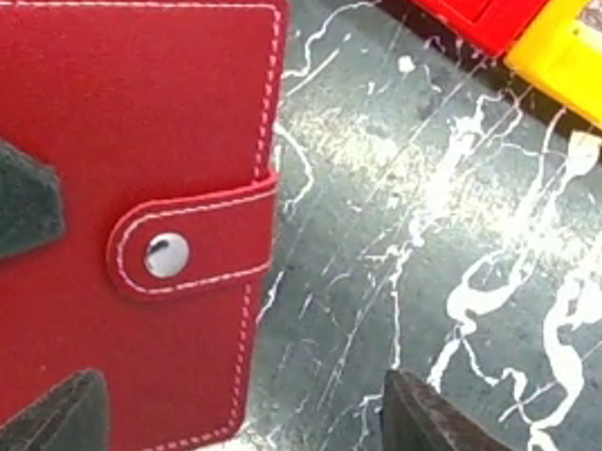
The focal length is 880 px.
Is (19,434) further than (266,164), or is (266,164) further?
(266,164)

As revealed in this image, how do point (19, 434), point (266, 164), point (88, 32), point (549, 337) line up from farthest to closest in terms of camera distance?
1. point (549, 337)
2. point (266, 164)
3. point (88, 32)
4. point (19, 434)

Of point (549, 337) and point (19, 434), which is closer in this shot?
point (19, 434)

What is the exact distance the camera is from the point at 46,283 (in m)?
0.165

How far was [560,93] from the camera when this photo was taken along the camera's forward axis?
13.23 inches

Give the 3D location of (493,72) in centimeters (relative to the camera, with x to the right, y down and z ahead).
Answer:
(7.8, -6.2, 36.9)

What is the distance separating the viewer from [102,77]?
0.155 meters

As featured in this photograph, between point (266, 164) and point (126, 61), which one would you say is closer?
point (126, 61)

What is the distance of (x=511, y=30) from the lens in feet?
1.076

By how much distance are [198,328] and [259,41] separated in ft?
0.200

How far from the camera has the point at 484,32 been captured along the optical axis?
334 millimetres

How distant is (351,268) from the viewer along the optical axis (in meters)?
0.367

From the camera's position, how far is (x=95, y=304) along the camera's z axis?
0.172 meters

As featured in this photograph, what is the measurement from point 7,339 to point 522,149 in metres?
0.256

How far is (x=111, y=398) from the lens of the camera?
0.181m

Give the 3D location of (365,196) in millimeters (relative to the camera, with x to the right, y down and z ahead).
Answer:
(26, -12, 368)

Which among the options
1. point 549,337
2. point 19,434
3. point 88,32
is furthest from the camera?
point 549,337

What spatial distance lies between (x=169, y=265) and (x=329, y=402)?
0.669ft

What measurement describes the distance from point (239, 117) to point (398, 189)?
0.198 meters

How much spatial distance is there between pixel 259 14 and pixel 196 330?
6.7cm

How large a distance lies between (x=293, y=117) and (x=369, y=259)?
2.62 inches

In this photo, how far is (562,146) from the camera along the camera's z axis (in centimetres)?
36.7

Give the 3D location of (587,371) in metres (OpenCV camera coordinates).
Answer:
(0.117, 0.060, 0.364)
